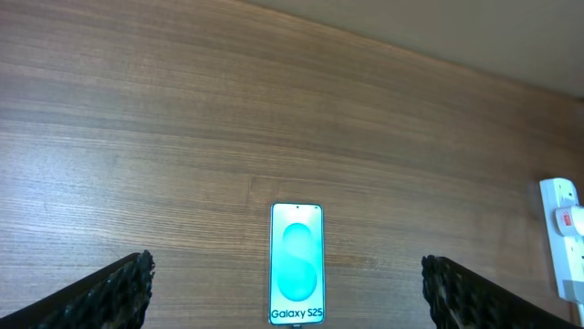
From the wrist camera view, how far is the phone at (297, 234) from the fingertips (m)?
0.292

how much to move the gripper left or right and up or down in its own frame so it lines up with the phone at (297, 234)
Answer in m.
right 0.006 / down 0.176

